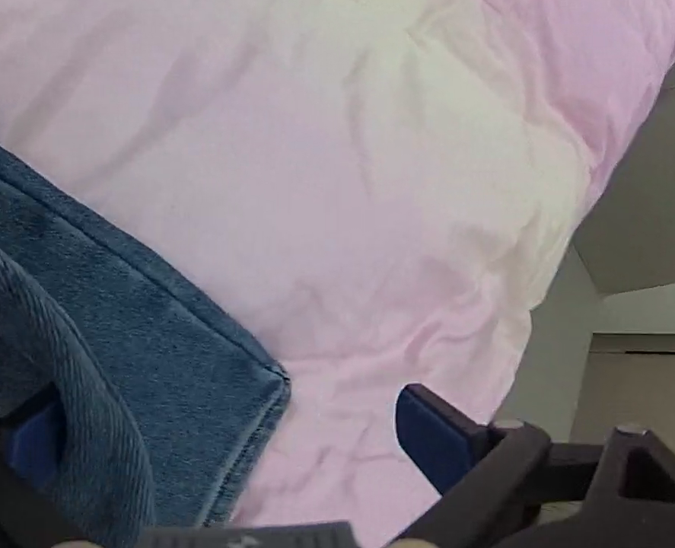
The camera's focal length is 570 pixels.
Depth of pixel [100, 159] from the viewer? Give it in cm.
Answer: 22.2cm.
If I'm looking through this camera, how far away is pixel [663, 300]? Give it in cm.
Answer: 118.9cm.
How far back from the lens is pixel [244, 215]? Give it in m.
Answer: 0.271m.
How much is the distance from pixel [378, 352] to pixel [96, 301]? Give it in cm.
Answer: 17.7cm.
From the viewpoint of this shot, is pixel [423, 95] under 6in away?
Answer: No.
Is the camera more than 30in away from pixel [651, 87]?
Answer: No.
